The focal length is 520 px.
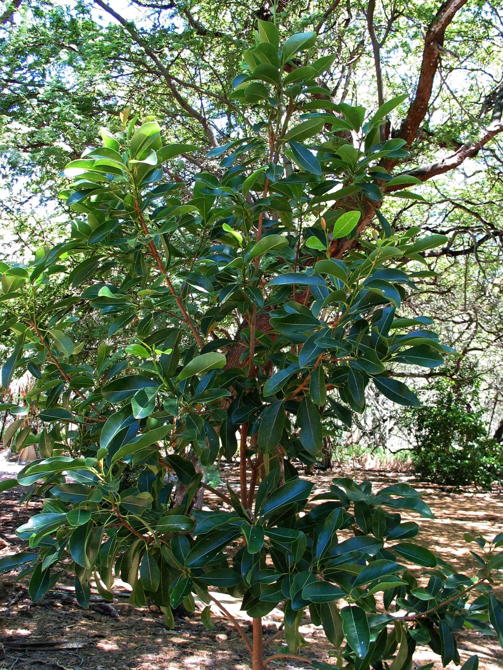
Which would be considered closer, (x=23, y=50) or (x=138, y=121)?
(x=23, y=50)

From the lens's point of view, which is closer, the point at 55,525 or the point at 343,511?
the point at 55,525

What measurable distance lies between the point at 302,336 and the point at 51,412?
0.76 meters

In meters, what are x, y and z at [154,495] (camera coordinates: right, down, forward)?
(-0.27, 0.46, 1.48)

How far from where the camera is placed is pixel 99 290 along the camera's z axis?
140 cm

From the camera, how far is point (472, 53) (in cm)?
549

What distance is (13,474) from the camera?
9.27 m

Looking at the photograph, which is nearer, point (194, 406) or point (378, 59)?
point (194, 406)

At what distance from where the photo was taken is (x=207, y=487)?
5.20ft

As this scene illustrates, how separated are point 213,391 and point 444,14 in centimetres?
415

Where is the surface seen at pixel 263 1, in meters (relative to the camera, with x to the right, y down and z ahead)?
(0.11, -3.25, 5.10)

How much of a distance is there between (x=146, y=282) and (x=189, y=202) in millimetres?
262

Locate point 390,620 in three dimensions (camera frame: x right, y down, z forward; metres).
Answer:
(0.31, 0.64, 1.18)

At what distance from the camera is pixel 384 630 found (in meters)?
1.36

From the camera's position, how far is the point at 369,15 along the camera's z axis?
423 cm

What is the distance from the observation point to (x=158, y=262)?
1432 mm

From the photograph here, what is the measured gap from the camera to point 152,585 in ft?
4.26

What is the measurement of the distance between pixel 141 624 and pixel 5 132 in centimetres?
376

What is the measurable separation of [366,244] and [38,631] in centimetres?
290

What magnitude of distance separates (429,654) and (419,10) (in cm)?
508

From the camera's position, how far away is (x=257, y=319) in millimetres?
2980

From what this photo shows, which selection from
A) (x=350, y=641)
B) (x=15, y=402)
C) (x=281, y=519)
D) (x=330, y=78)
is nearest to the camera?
(x=350, y=641)

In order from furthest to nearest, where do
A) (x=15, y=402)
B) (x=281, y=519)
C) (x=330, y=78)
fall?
1. (x=15, y=402)
2. (x=330, y=78)
3. (x=281, y=519)
